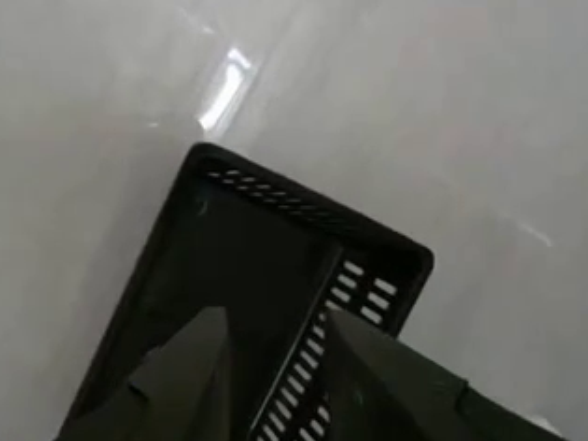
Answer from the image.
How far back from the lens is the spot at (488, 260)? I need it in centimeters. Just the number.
33
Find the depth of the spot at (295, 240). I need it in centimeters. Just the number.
29
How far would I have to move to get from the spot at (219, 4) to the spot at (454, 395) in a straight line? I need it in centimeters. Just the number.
22
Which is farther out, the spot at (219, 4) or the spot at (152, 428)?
spot at (219, 4)
